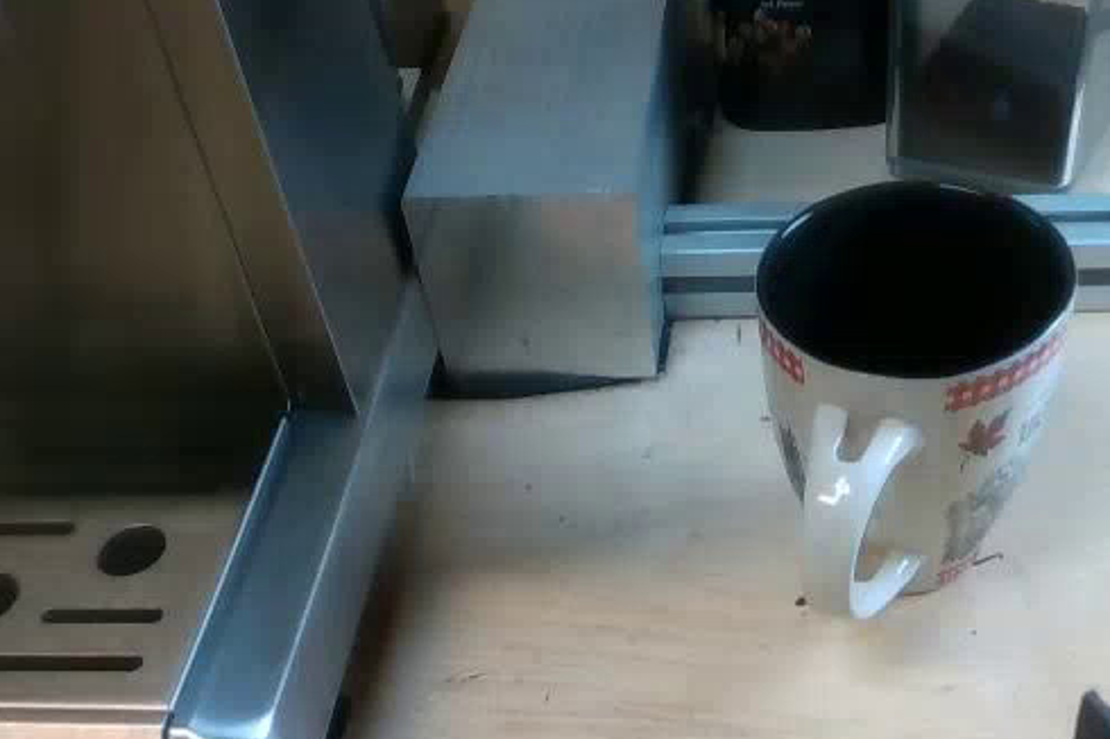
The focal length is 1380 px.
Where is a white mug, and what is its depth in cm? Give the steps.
Location: (918, 300)
Opposite edges: (908, 181), (941, 585)
Span in the image = √((941 - 908)² + (585 - 181)²) = 405 px
Actual span ≈ 11.5 cm
Depth = focal length · actual span / span in the image = 1380 · 11.5 / 405 = 39.2 cm
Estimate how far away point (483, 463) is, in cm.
47.7
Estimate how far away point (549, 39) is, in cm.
49.2
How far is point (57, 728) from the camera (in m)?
0.35
